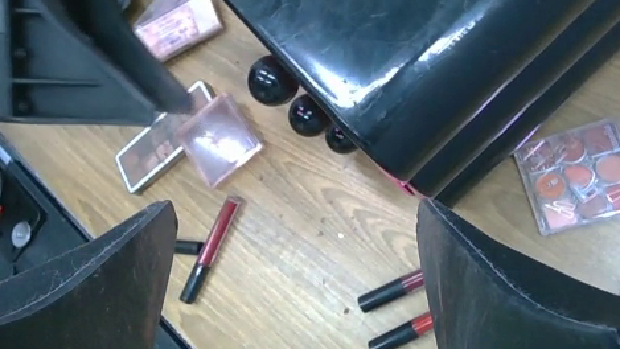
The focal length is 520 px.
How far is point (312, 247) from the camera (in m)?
0.436
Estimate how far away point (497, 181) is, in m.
0.385
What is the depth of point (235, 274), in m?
0.462
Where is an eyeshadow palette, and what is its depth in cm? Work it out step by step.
Location: (578, 172)
Opposite edges: (567, 131), (593, 221)
Size in the image = √((593 − 567)² + (221 − 131)²) = 94 px
Physical size ≈ 6.4 cm
Depth = focal length × physical size / size in the image = 520 × 6.4 / 94 = 35.4 cm
